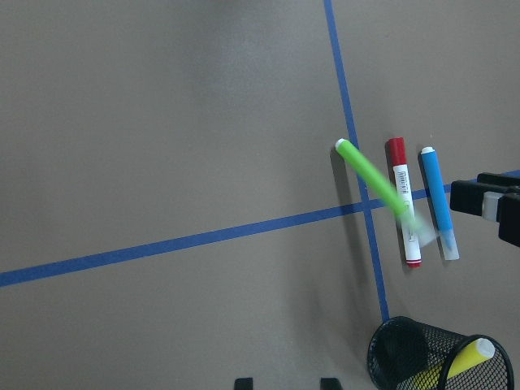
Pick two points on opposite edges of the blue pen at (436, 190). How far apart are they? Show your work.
True size ≈ 13.2 cm
Endpoints: (427, 147), (452, 259)
Size in the image = √((452 - 427)² + (259 - 147)²) = 115 px
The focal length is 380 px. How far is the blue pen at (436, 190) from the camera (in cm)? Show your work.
Depth = focal length × true size / size in the image = 380 × 13.2 / 115 = 43.6 cm
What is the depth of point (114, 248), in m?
0.305
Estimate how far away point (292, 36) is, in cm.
38.5
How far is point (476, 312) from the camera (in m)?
0.457
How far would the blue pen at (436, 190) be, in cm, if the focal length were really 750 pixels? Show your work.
Depth = focal length × true size / size in the image = 750 × 13.2 / 115 = 86.1 cm
